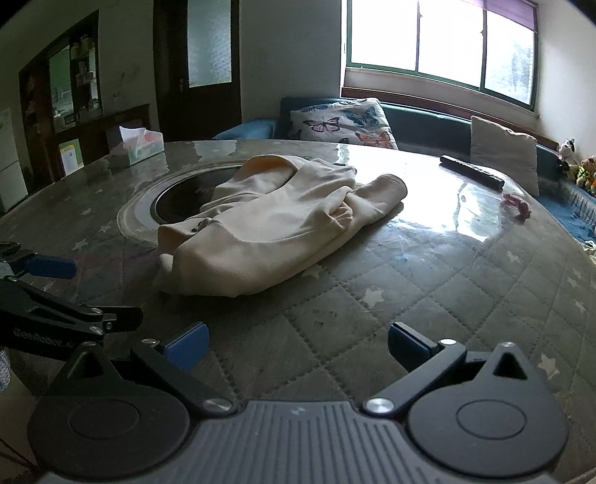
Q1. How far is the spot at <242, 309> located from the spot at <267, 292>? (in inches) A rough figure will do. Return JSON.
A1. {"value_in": 1}

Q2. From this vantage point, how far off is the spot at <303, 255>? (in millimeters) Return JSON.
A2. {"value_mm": 223}

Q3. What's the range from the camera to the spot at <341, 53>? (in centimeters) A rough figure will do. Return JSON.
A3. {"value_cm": 157}

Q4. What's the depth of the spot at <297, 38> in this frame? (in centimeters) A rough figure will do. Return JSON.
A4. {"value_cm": 154}

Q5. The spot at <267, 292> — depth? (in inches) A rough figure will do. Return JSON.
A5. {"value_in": 9}

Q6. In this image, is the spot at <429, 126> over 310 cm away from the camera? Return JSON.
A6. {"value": false}

